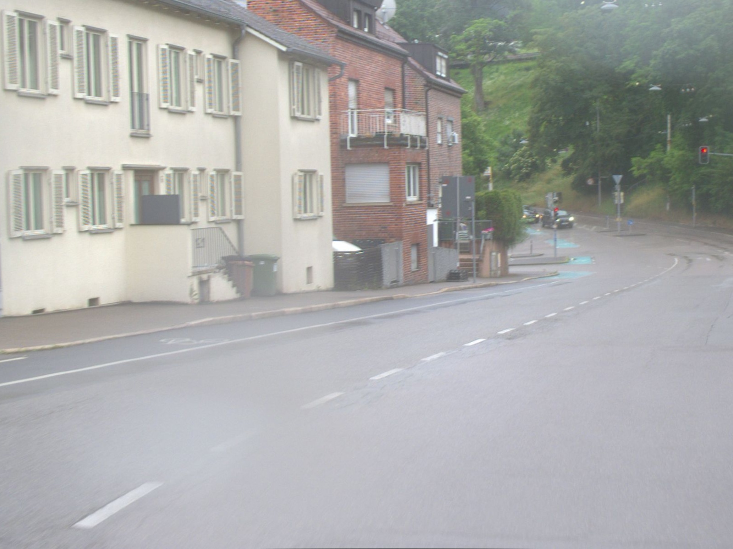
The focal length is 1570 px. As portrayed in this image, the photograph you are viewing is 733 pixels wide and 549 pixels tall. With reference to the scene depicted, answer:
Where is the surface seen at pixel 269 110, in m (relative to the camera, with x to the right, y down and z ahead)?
(-2.51, -4.20, 40.49)

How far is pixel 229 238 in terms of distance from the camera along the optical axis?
128ft

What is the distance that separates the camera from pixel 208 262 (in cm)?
3373

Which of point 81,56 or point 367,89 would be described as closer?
point 81,56

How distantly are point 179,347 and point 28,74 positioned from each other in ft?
31.9

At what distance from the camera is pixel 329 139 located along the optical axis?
143 feet

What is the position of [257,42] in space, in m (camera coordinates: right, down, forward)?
(-2.81, -5.95, 40.47)

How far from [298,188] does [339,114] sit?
14.6ft

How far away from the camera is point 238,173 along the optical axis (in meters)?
40.1

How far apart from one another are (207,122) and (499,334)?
621 inches

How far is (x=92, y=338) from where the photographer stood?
74.1 feet

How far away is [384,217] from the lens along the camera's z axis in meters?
51.3

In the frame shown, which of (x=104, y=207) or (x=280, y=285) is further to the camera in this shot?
(x=280, y=285)

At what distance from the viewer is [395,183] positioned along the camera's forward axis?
5129cm

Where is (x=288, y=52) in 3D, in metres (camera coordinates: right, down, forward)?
(-2.00, -5.66, 40.31)

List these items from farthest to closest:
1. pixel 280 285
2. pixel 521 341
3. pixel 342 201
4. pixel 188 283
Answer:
pixel 342 201, pixel 280 285, pixel 188 283, pixel 521 341

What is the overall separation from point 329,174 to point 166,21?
31.1 feet

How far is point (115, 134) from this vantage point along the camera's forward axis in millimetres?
32473

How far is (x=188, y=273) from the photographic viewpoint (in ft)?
110

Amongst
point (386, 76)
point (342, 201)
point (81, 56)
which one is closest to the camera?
point (81, 56)

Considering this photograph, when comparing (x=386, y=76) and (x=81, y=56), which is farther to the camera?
(x=386, y=76)

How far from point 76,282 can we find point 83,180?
6.93 ft

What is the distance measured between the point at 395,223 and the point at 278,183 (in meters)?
11.1
